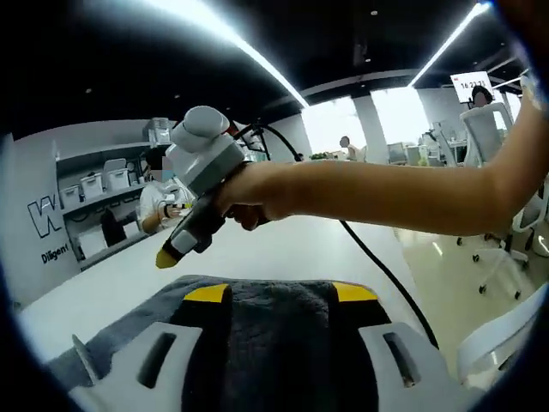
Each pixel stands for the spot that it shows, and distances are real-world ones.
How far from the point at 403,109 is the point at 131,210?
6809 millimetres

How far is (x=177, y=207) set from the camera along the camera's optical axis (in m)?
1.132

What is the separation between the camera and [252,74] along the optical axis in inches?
109.15

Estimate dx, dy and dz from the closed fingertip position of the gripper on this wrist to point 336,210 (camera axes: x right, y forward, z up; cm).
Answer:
(4.9, 1.3, 4.6)

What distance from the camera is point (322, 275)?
21.5 centimetres

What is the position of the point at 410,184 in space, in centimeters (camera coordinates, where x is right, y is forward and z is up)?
(10.0, 11.0, 1.6)

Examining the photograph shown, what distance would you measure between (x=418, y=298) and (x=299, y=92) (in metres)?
5.109

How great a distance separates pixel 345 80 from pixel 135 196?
537.8 centimetres

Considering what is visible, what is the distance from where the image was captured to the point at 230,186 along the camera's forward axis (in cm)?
16.4

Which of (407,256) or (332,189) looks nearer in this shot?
(332,189)

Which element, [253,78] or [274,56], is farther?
[253,78]

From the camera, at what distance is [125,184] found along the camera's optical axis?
5.199 feet

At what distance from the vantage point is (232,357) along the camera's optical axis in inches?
4.44

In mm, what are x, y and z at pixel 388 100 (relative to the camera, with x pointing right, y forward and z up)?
(3271, 3995, 3099)

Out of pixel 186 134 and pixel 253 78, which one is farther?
pixel 253 78

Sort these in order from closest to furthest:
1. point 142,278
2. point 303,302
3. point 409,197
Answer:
1. point 409,197
2. point 303,302
3. point 142,278

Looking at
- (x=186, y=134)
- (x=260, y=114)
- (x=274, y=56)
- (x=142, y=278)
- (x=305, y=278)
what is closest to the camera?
(x=186, y=134)

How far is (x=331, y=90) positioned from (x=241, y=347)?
18.809 ft

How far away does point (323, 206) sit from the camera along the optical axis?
5.53 inches

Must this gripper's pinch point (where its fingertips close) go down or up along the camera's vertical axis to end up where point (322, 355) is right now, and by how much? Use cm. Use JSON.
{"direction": "down", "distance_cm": 6.2}

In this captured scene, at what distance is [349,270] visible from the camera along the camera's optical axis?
206 mm

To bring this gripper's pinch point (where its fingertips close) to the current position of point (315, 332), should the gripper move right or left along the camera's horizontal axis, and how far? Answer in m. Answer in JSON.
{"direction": "right", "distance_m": 0.034}

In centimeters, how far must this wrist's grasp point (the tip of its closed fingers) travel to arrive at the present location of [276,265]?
15.7

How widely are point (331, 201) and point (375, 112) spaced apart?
5737mm

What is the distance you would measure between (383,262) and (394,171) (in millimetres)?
130

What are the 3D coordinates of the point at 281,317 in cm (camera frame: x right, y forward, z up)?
(0.4, 15.4, -10.9)

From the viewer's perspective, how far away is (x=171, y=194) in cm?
120.1
